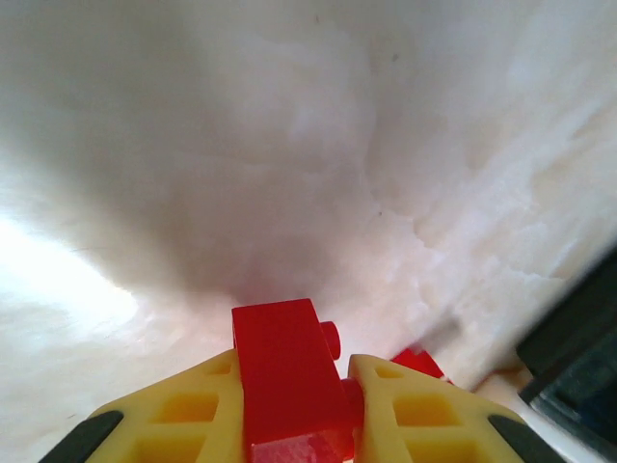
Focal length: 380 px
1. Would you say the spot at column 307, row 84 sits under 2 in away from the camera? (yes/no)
no
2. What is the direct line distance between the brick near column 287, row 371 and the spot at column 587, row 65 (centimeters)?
11.9 cm
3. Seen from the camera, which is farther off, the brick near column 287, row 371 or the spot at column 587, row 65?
the spot at column 587, row 65
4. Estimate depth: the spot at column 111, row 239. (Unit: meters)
0.078 m
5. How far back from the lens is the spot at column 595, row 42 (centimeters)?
10.4 cm
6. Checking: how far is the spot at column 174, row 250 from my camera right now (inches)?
3.4 in
